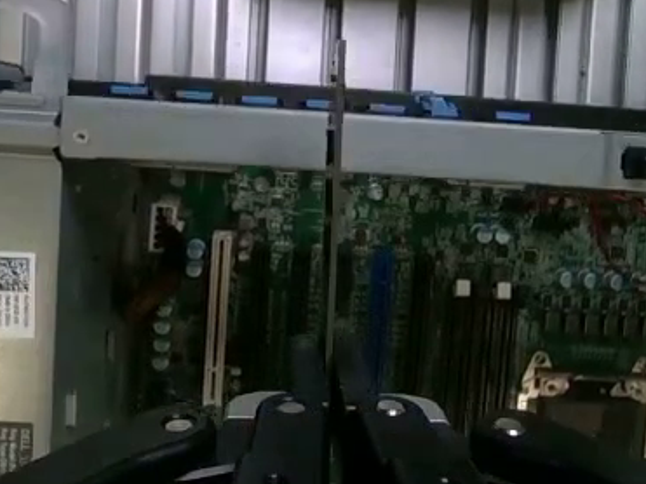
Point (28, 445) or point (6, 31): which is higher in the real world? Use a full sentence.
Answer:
The one that's higher is point (28, 445).
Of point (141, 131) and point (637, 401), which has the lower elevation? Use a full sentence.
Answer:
The one that's lower is point (637, 401).
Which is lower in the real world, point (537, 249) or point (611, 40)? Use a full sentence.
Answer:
Of point (537, 249) and point (611, 40), point (611, 40) is lower.
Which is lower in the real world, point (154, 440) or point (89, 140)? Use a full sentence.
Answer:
Of point (154, 440) and point (89, 140), point (89, 140) is lower.
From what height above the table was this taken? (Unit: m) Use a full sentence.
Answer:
The lens's height over the table is 0.366 m.
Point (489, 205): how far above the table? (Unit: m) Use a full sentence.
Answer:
Relative to the table, the height of point (489, 205) is 0.020 m.
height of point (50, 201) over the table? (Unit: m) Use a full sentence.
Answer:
Relative to the table, the height of point (50, 201) is 0.164 m.
